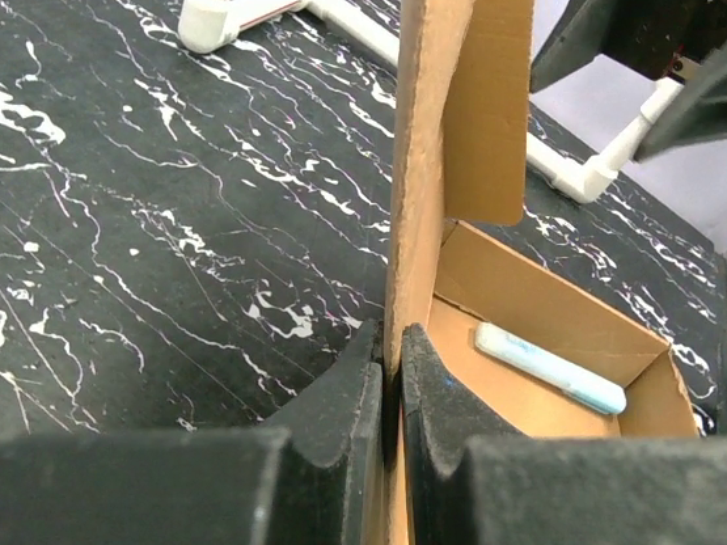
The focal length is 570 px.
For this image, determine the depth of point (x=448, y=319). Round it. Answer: Roughly 39cm
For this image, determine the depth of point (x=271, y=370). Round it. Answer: Roughly 31cm
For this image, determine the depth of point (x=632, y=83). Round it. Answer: Roughly 69cm
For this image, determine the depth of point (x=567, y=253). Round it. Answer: Roughly 53cm
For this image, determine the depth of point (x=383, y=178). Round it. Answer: Roughly 47cm
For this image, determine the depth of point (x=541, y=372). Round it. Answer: Roughly 39cm
